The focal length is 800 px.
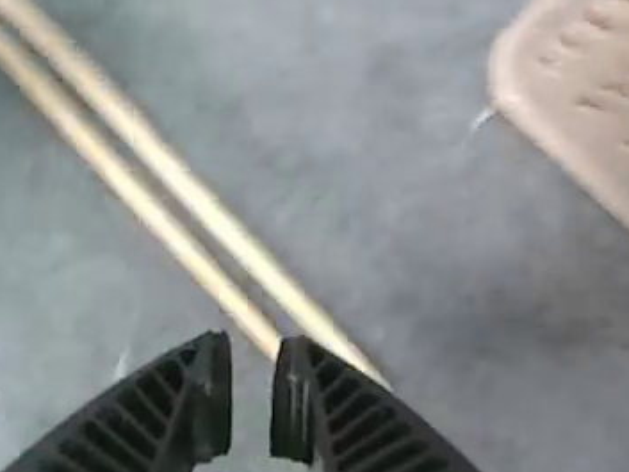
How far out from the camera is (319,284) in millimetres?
238

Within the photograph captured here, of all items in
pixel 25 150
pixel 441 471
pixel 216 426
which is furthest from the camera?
pixel 25 150

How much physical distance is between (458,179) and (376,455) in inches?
6.09

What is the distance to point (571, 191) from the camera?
25.0cm

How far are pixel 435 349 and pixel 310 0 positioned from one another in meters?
0.11

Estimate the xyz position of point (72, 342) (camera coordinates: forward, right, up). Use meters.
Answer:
(0.227, -0.069, -0.030)

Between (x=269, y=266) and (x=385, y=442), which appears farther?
(x=269, y=266)

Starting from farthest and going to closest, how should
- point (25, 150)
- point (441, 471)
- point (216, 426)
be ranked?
point (25, 150) > point (216, 426) > point (441, 471)

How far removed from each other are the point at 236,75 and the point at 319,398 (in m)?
0.15

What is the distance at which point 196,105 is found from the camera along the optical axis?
9.39 inches

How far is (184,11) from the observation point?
0.792ft

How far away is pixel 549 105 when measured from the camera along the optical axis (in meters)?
0.23

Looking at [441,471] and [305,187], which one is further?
[305,187]

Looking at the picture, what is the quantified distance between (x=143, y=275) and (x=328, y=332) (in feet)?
0.18

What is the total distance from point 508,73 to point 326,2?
59 mm

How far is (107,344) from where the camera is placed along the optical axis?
0.749 feet

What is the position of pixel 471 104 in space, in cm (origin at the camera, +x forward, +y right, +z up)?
(24.9, 4.8, 4.1)

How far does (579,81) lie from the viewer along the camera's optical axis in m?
0.21

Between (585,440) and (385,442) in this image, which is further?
(585,440)

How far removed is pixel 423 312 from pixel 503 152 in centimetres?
5.6

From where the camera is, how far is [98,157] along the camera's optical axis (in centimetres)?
23.3

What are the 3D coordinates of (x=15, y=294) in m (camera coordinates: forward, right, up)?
(0.227, -0.085, -0.017)

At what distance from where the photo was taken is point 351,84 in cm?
24.5
